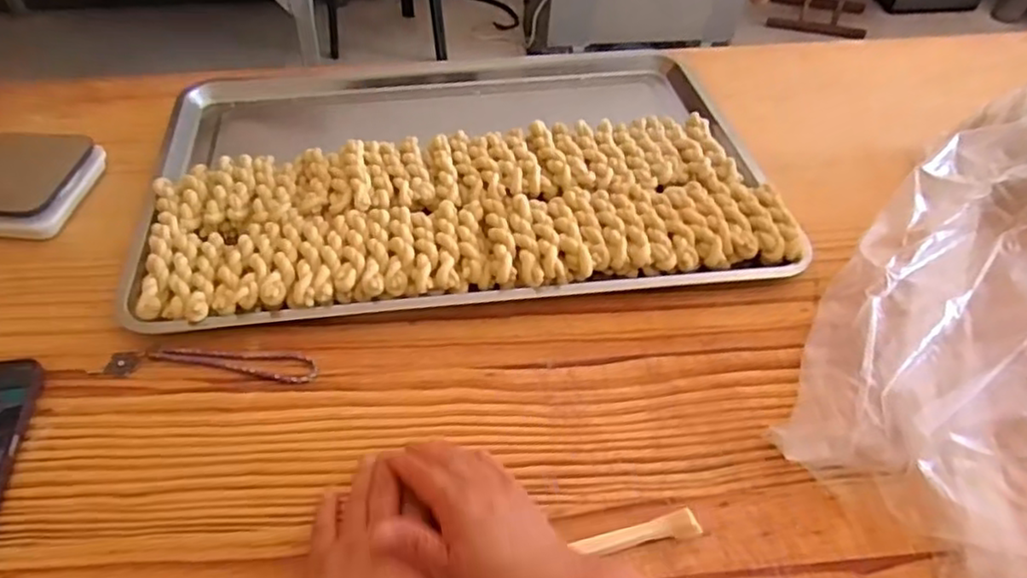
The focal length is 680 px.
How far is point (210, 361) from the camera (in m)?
0.507
